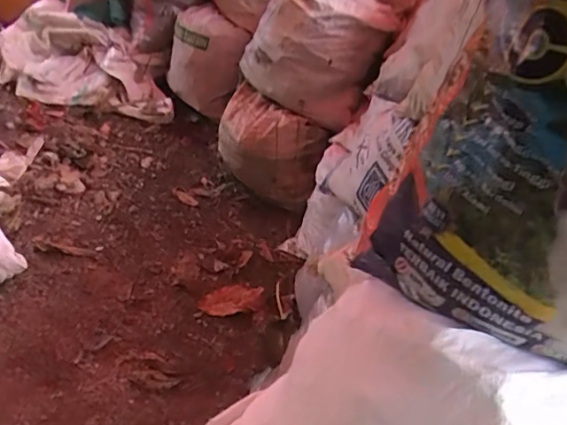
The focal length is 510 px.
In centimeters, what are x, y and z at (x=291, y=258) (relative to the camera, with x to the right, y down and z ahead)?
(2.2, 12.4, 136.7)

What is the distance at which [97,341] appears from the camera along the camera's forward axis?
3.497ft

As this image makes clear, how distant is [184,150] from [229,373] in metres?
0.805

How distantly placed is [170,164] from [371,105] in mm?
680

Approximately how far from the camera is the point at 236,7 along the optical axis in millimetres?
1583

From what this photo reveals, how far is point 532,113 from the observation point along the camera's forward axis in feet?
1.131

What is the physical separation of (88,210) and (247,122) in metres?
0.498

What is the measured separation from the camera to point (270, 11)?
52.06 inches

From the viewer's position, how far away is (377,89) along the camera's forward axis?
107.8 cm

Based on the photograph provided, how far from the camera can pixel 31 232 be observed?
4.065 ft

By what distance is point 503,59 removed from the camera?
35.0 centimetres

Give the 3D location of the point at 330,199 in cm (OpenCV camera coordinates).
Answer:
(11.8, -3.2, 128.2)

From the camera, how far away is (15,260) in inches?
43.51

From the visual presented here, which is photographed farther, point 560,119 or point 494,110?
point 494,110

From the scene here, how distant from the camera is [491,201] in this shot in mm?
393

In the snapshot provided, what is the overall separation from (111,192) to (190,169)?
26.5 cm

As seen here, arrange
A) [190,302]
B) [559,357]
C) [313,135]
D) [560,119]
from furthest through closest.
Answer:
[313,135], [190,302], [559,357], [560,119]

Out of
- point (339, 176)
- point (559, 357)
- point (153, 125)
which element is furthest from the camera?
point (153, 125)

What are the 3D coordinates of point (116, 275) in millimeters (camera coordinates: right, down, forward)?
(-402, 153, 1208)

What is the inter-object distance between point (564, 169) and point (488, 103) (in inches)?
2.92

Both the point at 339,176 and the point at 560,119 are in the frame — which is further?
the point at 339,176

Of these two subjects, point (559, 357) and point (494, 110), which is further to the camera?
point (559, 357)

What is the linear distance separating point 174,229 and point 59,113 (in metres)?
0.579
